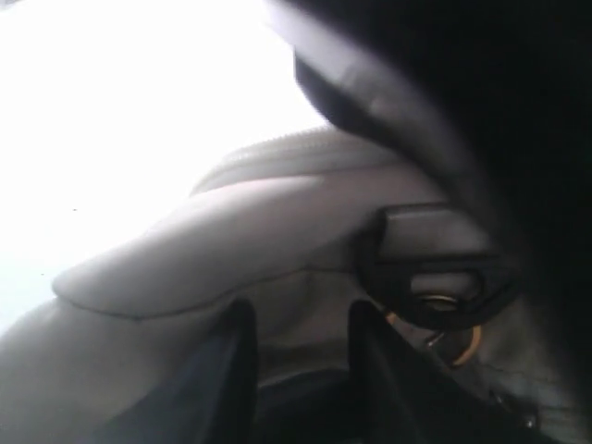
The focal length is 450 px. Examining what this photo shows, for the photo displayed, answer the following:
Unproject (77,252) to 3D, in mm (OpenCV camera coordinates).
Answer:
(-149, 34, 314)

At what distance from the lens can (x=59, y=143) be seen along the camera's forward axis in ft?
1.23

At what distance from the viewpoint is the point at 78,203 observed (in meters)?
0.34

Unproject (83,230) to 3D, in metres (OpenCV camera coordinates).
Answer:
(-0.150, 0.020, 0.325)

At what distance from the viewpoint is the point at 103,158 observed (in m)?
0.36

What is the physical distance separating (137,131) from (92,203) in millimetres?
66

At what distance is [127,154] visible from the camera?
359 millimetres

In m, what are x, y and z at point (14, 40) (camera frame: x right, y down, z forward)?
(-0.274, -0.159, 0.448)

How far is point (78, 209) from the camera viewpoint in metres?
0.34

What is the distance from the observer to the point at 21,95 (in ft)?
1.34

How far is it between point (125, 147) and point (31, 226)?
0.09 metres

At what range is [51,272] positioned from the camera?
306 millimetres

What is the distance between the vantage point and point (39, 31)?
0.45 meters

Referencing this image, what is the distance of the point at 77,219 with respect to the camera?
33.0cm
